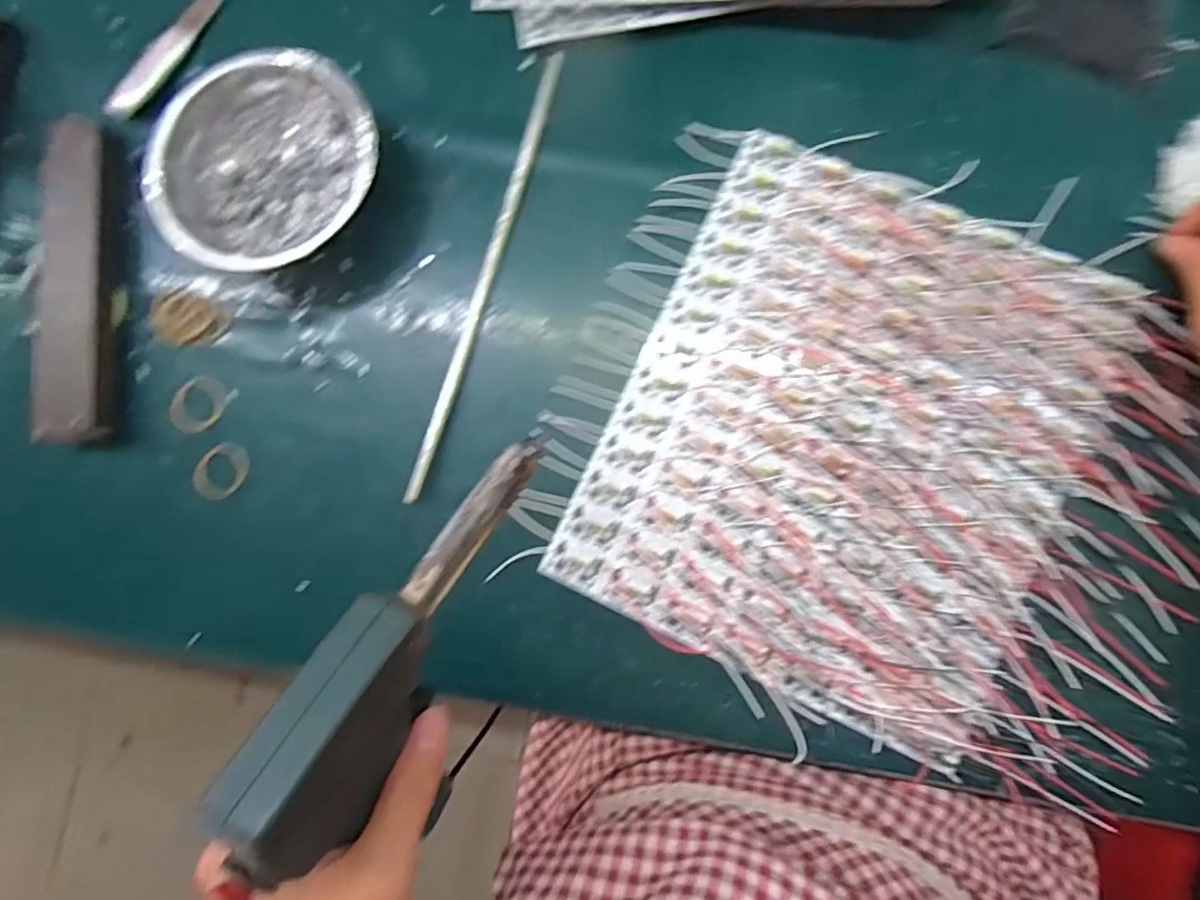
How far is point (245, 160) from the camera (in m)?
0.317
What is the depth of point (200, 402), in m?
0.344
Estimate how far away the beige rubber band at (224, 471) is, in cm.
34.5
